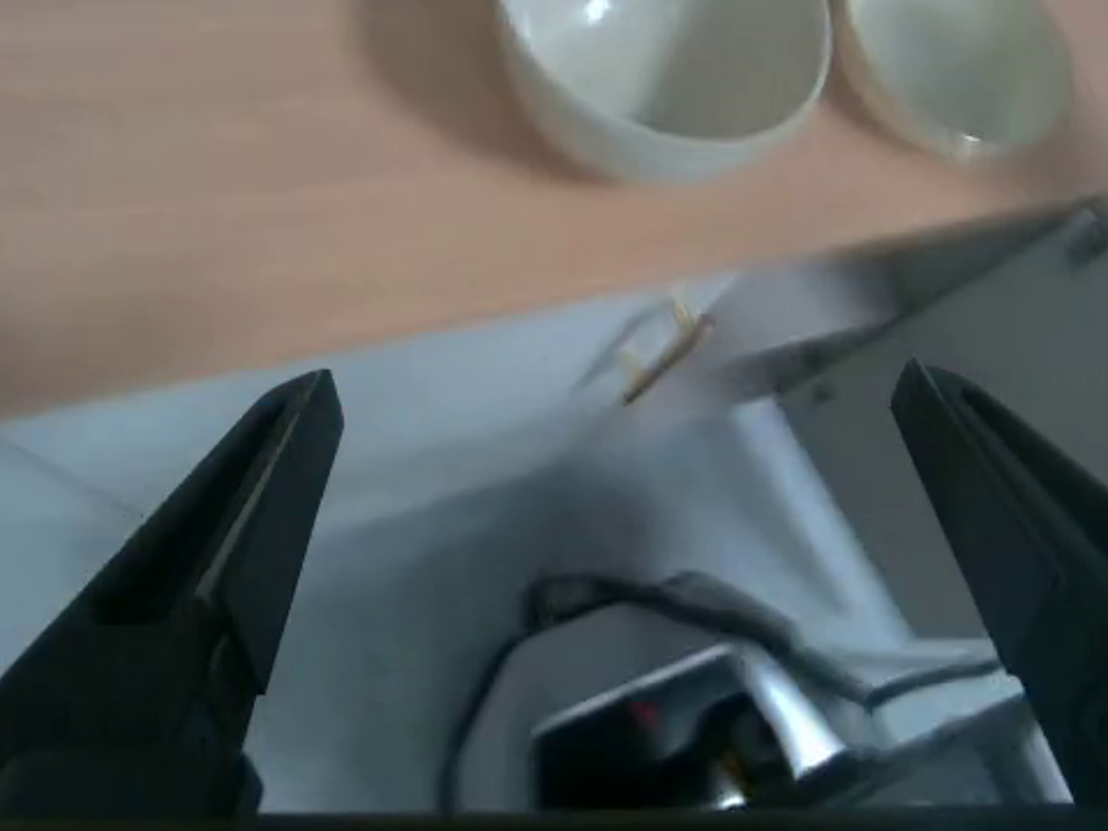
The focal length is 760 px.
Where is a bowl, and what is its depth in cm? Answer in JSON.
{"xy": [668, 84], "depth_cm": 36.4}
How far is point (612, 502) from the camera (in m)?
1.11
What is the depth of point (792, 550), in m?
1.19
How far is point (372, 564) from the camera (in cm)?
99.7
